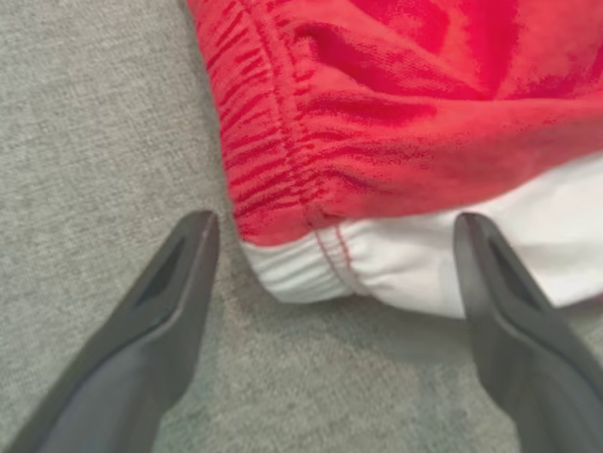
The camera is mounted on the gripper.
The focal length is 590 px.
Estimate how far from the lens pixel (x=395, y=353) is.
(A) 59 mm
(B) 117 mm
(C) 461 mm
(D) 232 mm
B
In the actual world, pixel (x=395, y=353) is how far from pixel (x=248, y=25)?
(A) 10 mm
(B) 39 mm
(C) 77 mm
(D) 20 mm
C
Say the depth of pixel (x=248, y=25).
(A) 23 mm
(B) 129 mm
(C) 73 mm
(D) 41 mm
B
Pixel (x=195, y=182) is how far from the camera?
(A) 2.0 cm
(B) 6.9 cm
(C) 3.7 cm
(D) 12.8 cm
D
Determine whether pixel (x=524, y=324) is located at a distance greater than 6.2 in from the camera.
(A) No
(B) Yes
A
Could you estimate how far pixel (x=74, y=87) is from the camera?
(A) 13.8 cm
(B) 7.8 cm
A
